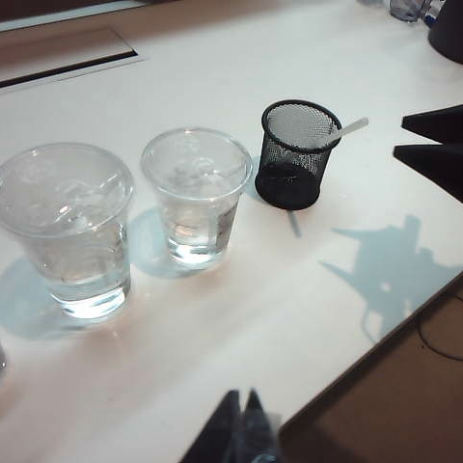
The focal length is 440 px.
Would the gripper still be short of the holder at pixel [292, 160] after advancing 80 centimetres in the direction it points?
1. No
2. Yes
1
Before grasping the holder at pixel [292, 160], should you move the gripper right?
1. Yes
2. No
1
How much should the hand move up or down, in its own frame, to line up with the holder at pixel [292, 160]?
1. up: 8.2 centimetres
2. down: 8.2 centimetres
2
